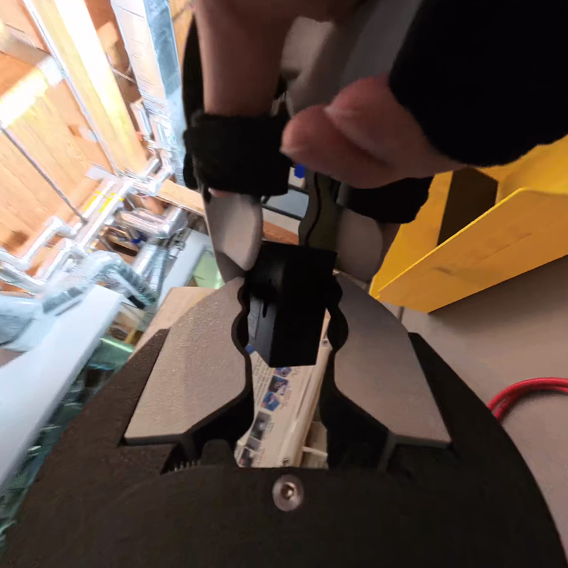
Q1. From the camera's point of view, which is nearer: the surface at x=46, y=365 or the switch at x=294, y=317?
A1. The switch at x=294, y=317.

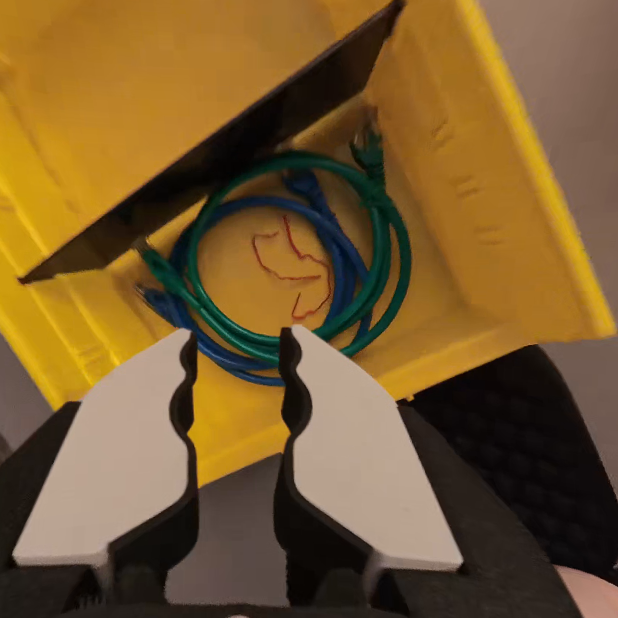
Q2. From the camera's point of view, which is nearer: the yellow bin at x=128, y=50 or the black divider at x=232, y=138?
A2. The black divider.

